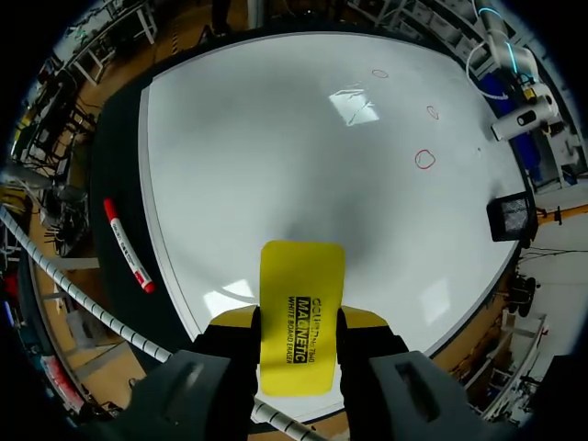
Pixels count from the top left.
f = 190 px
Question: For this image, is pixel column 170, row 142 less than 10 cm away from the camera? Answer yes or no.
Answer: no

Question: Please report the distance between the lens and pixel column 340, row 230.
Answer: 19.2 cm

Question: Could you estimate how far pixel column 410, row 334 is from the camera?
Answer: 18.8 cm

